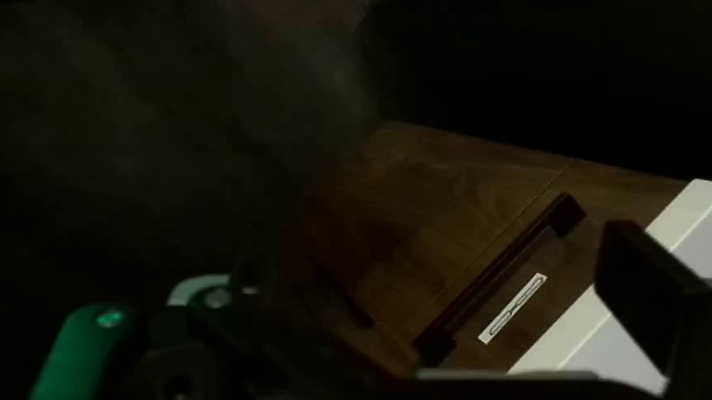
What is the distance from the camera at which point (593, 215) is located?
62.3 centimetres

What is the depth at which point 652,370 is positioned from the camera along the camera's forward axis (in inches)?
21.87

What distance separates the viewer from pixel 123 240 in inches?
46.26

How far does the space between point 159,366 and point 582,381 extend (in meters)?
0.07

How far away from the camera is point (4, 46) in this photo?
3.370 ft

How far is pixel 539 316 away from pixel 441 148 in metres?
0.44

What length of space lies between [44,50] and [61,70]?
1.77 inches

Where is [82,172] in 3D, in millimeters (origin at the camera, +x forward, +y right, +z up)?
(1122, -524, 52)

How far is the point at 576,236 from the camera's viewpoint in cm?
61.7

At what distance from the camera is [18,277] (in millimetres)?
1122

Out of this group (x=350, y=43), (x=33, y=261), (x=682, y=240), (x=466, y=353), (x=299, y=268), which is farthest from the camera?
(x=350, y=43)

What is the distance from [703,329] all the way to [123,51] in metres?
1.15

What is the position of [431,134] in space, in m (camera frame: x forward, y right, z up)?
(1.033, 0.128, 0.113)

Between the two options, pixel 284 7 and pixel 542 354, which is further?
pixel 284 7

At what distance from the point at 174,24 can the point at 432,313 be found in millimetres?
779

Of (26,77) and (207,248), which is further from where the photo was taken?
(207,248)

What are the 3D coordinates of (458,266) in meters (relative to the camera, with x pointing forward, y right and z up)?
(0.700, 0.117, -0.076)

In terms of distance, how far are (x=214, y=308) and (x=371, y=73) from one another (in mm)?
1204

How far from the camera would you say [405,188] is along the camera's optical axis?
939 mm

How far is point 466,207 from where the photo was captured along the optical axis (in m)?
0.78

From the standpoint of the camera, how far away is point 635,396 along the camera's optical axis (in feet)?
0.31

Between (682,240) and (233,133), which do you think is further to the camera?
(233,133)

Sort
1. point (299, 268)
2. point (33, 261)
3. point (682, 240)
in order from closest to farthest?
point (682, 240) < point (299, 268) < point (33, 261)
